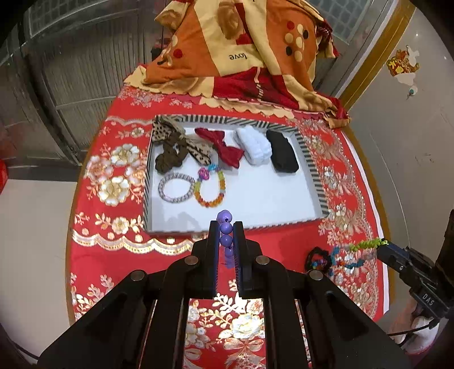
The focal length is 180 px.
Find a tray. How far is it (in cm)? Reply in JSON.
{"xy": [262, 196], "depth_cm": 32.4}
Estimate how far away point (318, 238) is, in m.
0.31
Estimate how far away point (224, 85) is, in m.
0.42
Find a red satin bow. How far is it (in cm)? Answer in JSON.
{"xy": [230, 155], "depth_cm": 31.4}
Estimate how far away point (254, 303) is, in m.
0.23
